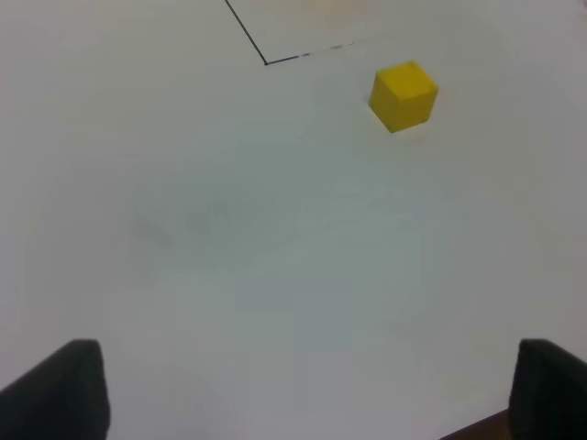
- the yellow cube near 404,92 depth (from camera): 46.3 cm
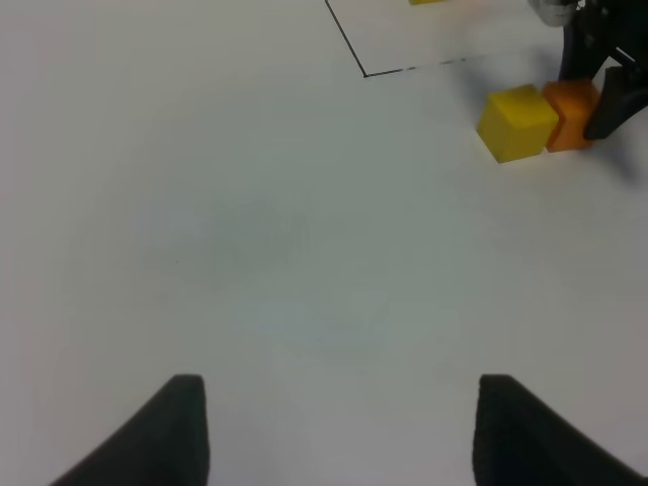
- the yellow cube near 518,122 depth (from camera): 45.2 cm
